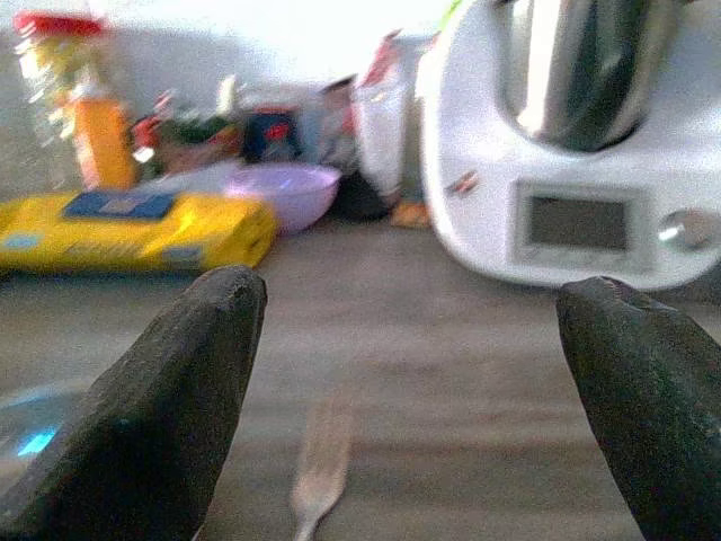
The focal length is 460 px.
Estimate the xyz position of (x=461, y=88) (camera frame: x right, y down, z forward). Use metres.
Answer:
(0.107, -0.182, 0.477)

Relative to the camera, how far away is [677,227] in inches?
15.59

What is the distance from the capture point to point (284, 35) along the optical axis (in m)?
0.649

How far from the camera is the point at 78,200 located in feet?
1.460

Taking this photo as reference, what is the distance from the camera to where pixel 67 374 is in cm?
30.3

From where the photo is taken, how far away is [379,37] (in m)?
0.629

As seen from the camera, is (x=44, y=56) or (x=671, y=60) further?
(x=44, y=56)

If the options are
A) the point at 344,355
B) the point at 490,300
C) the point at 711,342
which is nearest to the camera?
the point at 711,342

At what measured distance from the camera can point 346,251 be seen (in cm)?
50.7

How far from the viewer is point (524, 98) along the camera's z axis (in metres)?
0.455

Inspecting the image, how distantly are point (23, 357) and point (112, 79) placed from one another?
0.520 meters

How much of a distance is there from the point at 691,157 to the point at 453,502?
387 mm

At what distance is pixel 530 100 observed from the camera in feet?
1.479

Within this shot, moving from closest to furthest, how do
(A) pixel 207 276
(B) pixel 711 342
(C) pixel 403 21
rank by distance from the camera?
(B) pixel 711 342, (A) pixel 207 276, (C) pixel 403 21

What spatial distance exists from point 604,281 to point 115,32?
30.95 inches

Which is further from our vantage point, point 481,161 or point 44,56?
point 44,56

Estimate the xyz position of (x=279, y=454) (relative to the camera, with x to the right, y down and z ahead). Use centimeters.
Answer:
(-4.2, 10.2, 24.4)

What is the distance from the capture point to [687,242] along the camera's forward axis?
1.290 feet

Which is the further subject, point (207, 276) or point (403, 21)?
point (403, 21)

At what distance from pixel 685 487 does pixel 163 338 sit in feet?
0.254

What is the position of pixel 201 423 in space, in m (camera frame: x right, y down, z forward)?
(-0.024, 0.024, 0.070)

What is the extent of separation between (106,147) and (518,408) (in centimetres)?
52.8

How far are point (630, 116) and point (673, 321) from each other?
0.431 metres
